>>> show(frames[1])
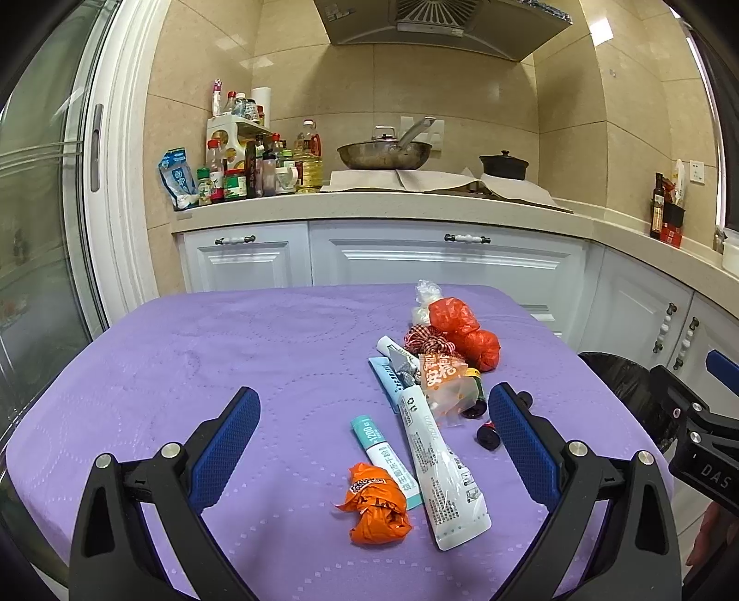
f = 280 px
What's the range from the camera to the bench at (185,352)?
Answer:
32.2 cm
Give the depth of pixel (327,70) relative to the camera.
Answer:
90.7 cm
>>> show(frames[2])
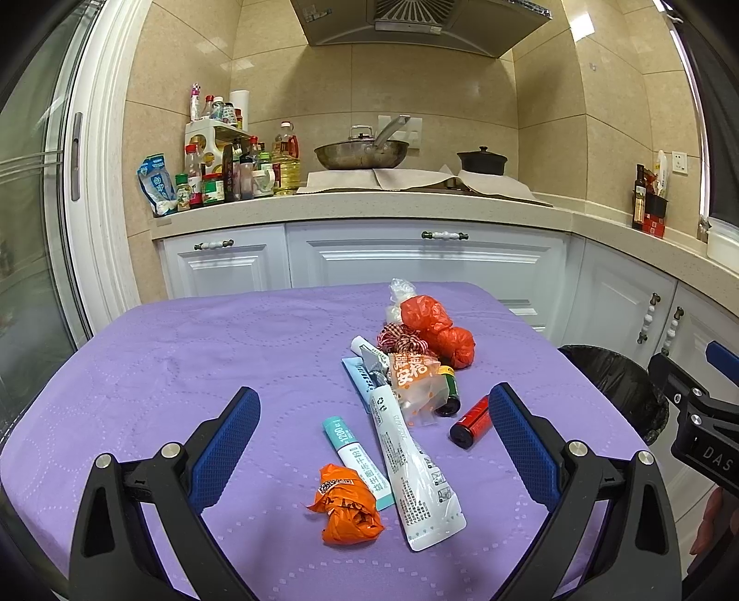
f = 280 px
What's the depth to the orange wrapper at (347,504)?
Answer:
13.1 cm
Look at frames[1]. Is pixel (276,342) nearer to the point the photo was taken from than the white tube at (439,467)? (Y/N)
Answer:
N
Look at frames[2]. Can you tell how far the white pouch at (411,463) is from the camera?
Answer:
17.0 cm
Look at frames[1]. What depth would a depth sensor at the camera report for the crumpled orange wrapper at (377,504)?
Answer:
13.1 cm
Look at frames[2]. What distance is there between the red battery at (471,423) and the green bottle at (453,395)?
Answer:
3.6 cm
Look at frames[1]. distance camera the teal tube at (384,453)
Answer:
19.6 cm
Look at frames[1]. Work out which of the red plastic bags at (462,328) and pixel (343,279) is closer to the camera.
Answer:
The red plastic bags at (462,328)
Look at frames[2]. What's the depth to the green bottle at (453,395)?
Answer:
23.8 cm
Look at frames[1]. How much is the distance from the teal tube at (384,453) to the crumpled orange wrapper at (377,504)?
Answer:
6.5 cm
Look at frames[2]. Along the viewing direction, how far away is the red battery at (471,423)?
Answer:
20.6 cm
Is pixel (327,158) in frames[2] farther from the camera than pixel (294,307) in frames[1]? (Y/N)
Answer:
Y
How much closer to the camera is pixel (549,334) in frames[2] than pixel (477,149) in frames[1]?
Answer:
22.4 cm
